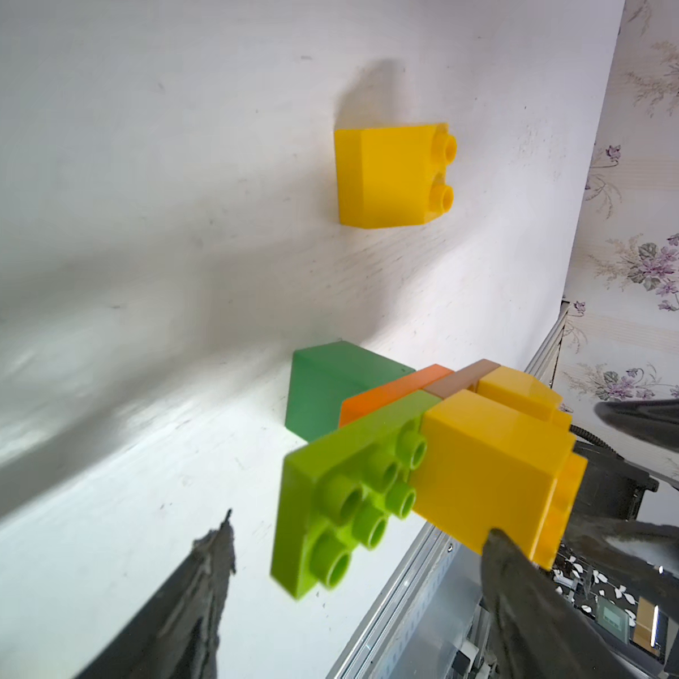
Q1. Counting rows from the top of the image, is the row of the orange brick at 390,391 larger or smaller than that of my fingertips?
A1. smaller

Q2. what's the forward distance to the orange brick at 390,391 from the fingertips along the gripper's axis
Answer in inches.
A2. approx. 1.8 inches

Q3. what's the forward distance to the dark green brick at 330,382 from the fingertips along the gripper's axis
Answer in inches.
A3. approx. 2.3 inches

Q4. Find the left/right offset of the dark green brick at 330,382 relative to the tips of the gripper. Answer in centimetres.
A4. left 1.0 centimetres

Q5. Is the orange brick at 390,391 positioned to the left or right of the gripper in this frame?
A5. right

